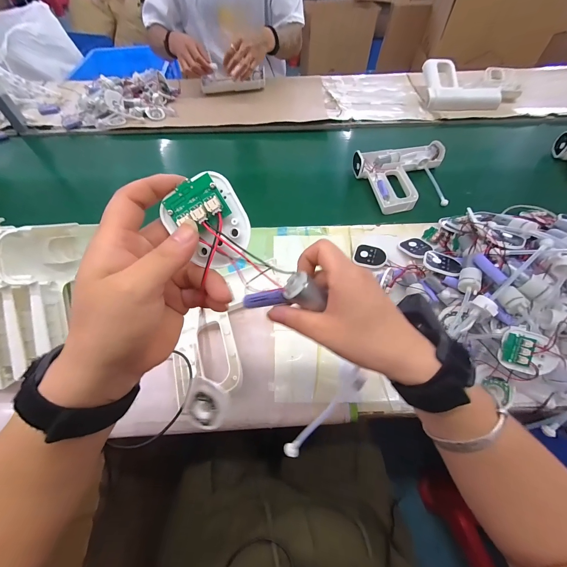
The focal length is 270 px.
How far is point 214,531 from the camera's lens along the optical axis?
0.387 meters

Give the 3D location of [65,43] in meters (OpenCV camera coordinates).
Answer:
(-0.994, -1.093, 1.239)

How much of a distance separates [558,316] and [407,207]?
1.077 ft

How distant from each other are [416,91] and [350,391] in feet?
3.220

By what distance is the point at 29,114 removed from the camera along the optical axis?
0.791 m

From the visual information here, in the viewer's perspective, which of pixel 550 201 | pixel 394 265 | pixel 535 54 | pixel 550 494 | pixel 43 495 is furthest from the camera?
pixel 535 54

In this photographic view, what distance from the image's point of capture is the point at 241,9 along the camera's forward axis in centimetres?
91.6

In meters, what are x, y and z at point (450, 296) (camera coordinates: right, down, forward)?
(0.247, 0.020, 0.403)

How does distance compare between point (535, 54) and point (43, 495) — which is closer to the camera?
point (43, 495)

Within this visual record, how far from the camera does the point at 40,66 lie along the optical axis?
124.0cm

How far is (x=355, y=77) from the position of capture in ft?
3.152

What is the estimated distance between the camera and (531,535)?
19.7 centimetres

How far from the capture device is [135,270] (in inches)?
5.66

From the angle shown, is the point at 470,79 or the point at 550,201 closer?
the point at 550,201

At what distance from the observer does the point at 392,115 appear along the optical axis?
2.660 feet

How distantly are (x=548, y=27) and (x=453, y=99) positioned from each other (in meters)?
1.262

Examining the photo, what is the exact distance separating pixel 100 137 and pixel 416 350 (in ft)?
3.401

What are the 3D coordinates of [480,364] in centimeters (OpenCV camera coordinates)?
(26.9, 11.0, 37.1)

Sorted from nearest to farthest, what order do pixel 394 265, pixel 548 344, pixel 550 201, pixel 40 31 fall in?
pixel 548 344
pixel 394 265
pixel 550 201
pixel 40 31

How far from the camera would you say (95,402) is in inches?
6.39

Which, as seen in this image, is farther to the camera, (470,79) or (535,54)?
(535,54)

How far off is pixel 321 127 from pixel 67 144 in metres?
0.774

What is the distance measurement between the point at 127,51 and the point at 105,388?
194.2 cm
